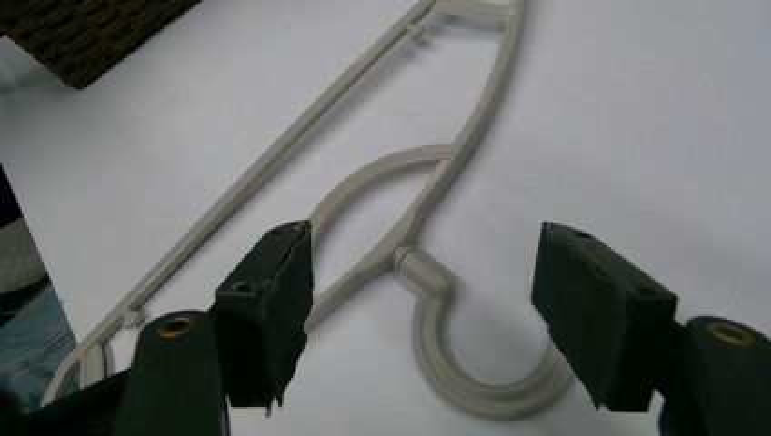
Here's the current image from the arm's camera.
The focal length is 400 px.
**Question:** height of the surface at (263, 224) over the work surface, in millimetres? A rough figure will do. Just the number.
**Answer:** 0

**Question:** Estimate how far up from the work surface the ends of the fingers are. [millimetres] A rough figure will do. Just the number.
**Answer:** 60

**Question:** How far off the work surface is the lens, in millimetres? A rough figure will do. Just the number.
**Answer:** 161

